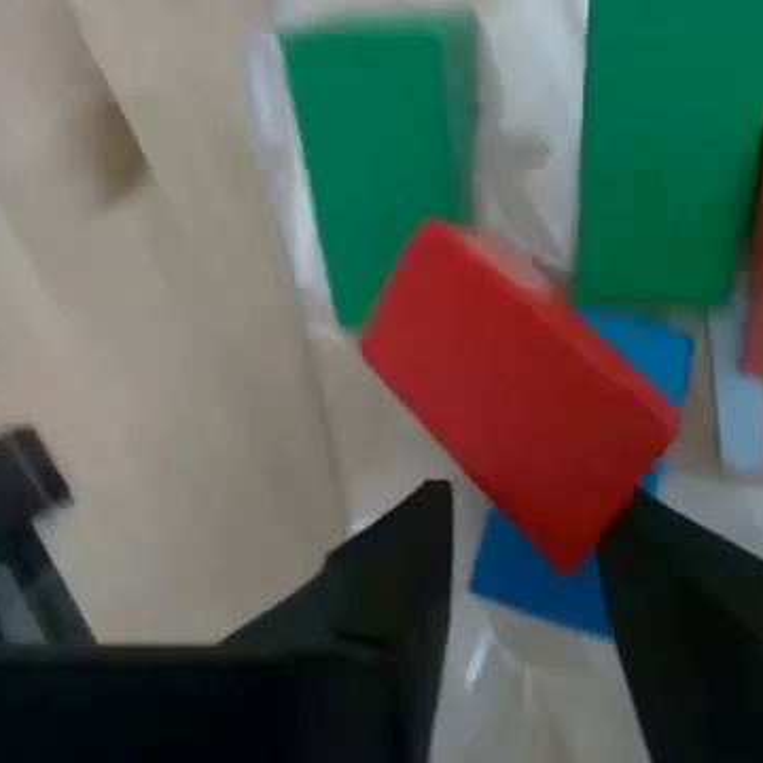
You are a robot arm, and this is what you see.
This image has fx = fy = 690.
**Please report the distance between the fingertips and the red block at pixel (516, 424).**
Around 0.02 meters.

